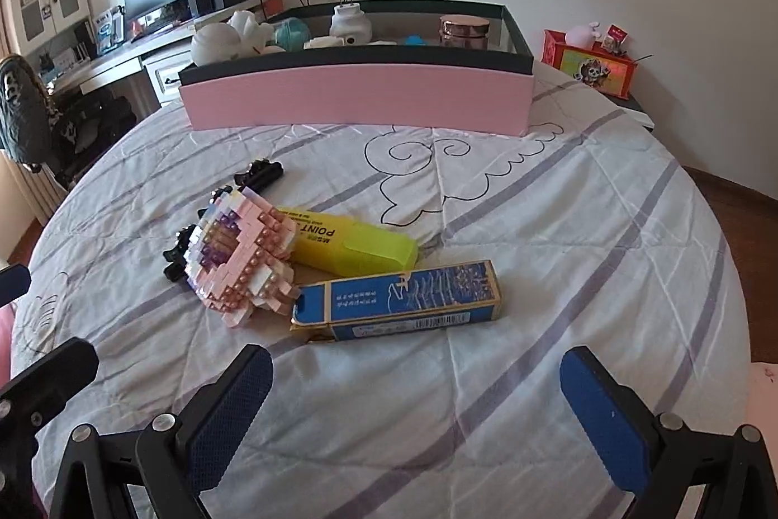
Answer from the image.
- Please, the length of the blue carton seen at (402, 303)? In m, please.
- about 0.080 m
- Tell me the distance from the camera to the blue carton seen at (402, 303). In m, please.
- about 0.125 m
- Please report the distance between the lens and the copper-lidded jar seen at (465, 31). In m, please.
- about 0.253 m
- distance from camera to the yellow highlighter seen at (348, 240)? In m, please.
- about 0.145 m
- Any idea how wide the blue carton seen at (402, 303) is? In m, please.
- about 0.023 m
